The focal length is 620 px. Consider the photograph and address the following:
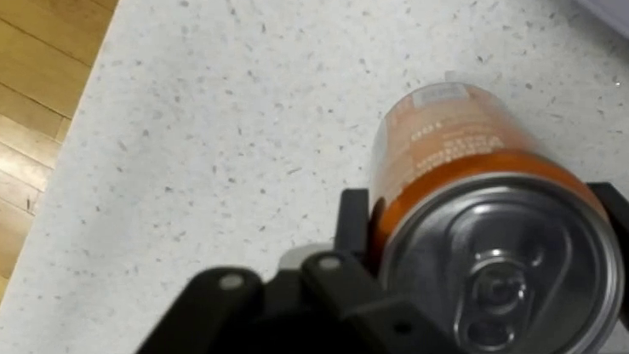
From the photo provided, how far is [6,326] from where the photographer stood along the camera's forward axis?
0.290 m

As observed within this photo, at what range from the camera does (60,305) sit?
0.282 metres

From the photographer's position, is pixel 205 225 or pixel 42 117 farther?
pixel 42 117

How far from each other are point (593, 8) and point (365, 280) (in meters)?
0.139

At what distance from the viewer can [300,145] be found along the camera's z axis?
9.52 inches

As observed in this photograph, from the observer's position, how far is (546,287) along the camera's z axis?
0.424 ft

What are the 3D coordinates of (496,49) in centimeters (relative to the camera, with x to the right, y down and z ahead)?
(6.6, -4.6, 22.0)

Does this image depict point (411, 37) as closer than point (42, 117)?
Yes

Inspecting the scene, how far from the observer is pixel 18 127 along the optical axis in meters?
1.229

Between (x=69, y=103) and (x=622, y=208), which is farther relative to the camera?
(x=69, y=103)

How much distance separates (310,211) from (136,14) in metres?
0.098

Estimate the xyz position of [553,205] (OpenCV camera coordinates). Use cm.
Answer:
(4.9, 0.6, 12.5)

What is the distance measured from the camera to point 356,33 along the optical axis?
22.5 centimetres

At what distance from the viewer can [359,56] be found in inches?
8.94

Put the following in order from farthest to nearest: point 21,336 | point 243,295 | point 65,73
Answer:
point 65,73, point 21,336, point 243,295

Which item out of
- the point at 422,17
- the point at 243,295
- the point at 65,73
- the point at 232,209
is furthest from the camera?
the point at 65,73

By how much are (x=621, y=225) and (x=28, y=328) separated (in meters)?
0.253

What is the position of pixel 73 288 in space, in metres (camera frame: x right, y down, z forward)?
(-0.103, 0.047, 0.278)

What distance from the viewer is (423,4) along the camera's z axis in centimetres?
21.8

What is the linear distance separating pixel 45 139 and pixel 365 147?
44.42 inches

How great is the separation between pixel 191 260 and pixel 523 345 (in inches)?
6.45

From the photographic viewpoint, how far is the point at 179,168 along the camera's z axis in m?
0.251

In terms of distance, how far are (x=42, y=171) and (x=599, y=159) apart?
1209 mm
